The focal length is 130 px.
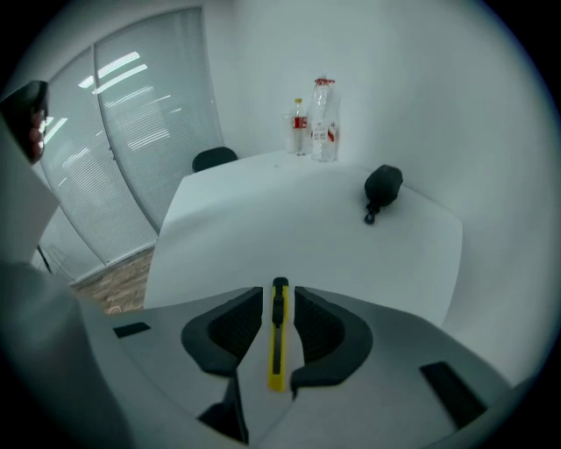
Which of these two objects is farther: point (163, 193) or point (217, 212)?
point (163, 193)

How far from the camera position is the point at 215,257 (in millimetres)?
174

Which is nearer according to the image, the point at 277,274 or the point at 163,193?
the point at 277,274

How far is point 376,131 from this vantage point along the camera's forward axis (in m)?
0.293

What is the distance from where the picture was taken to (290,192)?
0.975 ft

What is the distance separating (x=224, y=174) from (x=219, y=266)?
0.401 meters

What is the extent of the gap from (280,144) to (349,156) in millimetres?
441

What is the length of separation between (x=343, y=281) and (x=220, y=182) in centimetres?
42.5

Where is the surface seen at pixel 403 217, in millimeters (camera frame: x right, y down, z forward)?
(232, -8, 197)

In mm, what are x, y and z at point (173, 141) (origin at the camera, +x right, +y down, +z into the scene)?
(-1046, -784, 955)

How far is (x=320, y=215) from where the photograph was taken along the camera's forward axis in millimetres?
225

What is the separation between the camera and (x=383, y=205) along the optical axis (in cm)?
21.6

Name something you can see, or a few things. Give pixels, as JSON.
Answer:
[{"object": "yellow utility knife", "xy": [278, 338]}]

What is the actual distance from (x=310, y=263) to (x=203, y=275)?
5.44 inches

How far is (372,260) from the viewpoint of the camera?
14.6 cm

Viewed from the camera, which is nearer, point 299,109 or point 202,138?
point 299,109

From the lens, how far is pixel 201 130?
1034 millimetres

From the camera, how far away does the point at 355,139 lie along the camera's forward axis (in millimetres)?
369
